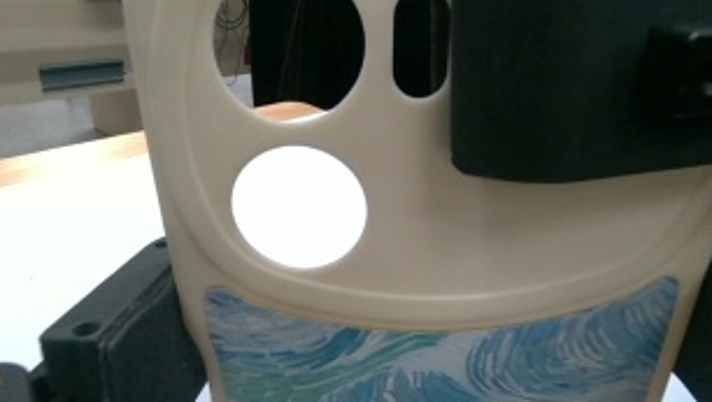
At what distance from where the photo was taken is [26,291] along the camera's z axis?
26.8cm

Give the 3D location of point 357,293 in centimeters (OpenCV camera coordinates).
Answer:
(0.0, 1.3, 6.9)

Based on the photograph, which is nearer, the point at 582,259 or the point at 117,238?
the point at 582,259

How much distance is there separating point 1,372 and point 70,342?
0.01 metres

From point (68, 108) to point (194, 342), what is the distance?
2.44 meters

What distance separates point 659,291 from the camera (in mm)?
71

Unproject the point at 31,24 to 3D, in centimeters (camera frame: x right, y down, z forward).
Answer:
(-77.8, -42.4, 126.1)

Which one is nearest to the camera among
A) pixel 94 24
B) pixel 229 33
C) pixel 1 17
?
pixel 1 17

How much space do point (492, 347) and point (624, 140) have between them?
34mm

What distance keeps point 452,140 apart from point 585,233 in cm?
2.3

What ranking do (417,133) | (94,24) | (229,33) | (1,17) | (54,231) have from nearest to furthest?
(417,133) → (54,231) → (1,17) → (94,24) → (229,33)

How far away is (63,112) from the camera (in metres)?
2.13

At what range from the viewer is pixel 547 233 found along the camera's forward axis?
6.6 cm

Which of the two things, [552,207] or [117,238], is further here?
[117,238]

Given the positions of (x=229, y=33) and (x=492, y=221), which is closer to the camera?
(x=492, y=221)

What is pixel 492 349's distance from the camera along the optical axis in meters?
0.07

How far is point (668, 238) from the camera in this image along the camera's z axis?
0.220 ft

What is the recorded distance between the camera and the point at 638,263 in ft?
0.22

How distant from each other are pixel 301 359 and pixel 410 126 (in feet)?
0.12

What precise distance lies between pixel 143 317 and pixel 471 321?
0.04 meters

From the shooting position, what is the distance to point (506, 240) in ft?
0.22

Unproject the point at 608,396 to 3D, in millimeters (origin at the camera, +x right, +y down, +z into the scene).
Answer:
(40, 31, 76)

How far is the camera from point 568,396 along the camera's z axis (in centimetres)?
7.5
